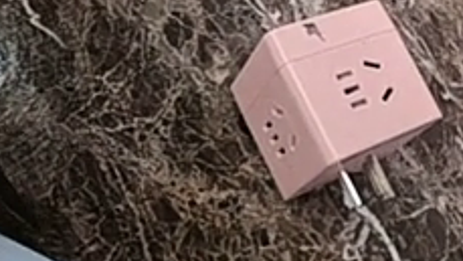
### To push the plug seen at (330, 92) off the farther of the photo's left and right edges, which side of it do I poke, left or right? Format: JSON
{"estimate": "right"}

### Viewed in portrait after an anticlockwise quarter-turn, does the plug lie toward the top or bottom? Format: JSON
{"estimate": "top"}

